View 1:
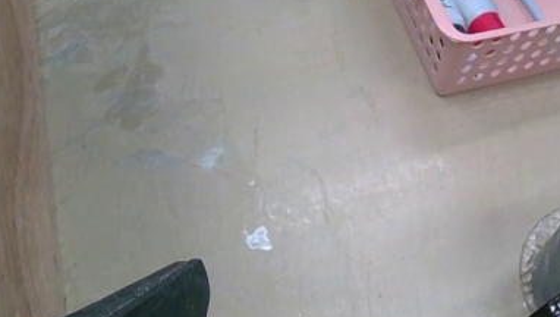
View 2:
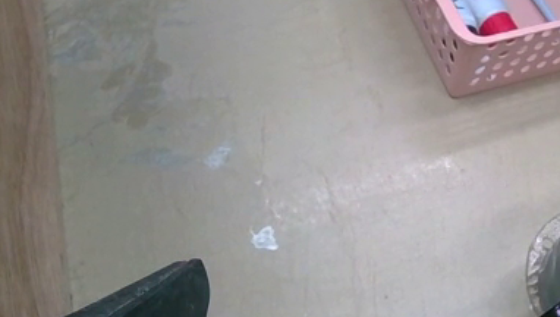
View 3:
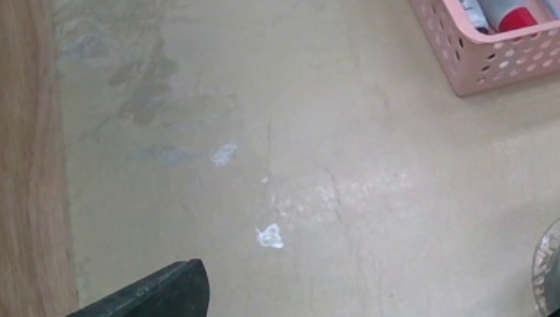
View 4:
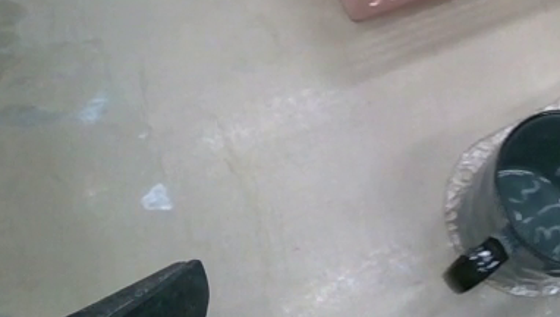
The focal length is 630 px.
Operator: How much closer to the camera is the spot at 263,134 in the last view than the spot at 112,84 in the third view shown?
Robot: 66 mm
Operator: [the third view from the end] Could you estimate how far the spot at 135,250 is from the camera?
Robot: 430 mm
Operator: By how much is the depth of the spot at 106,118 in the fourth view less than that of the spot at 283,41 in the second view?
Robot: 84 mm
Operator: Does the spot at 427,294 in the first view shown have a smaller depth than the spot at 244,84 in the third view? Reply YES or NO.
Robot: YES
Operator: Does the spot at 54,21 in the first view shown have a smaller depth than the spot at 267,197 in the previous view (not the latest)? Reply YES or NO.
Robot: NO
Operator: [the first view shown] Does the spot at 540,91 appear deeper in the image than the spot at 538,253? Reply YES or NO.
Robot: YES
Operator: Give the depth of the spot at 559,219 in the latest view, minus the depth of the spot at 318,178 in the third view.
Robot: -61 mm
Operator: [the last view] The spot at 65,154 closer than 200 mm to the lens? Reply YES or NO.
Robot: NO
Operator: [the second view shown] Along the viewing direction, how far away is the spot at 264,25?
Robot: 513 mm
